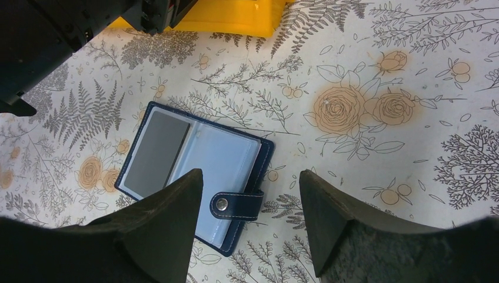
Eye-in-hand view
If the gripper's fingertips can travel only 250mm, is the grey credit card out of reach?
No.
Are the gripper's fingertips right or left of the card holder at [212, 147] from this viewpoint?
Right.
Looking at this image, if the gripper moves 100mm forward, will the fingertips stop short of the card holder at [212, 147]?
No.
